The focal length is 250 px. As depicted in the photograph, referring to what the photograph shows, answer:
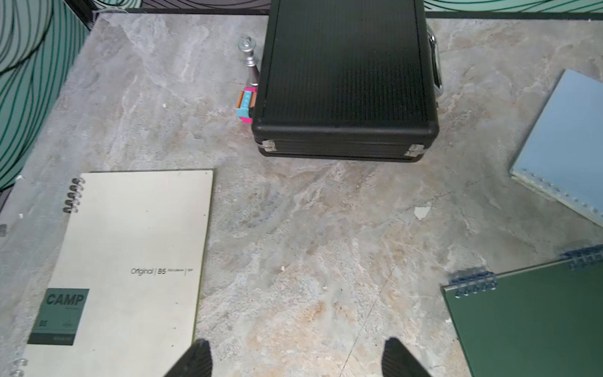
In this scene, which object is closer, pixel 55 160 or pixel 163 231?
pixel 163 231

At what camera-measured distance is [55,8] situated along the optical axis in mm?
427

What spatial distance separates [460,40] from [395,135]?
0.24 metres

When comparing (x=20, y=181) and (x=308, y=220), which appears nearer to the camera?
(x=308, y=220)

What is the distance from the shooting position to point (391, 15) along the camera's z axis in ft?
1.10

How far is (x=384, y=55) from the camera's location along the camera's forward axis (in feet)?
1.02

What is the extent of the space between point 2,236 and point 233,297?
12.95 inches

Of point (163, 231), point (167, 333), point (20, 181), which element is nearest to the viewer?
point (167, 333)

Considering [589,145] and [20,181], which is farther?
[20,181]

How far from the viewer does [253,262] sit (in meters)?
0.29

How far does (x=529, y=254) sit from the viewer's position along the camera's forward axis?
278 mm

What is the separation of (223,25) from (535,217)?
1.698 ft

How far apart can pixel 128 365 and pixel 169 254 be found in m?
0.11

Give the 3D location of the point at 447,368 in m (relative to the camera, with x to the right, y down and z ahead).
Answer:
(0.143, 0.164, 0.242)

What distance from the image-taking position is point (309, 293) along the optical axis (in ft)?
0.90

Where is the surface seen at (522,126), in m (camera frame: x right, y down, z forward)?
(0.283, -0.073, 0.336)

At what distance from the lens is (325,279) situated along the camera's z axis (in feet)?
0.91

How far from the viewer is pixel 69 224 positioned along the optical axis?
0.32 m

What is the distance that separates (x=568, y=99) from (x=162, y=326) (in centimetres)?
56.3

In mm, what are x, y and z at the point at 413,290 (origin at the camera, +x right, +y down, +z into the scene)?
(120, 103, 270)

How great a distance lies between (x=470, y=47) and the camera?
390 millimetres

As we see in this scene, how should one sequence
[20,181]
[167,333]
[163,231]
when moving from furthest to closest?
[20,181] > [163,231] > [167,333]

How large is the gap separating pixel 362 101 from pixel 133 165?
1.029 feet
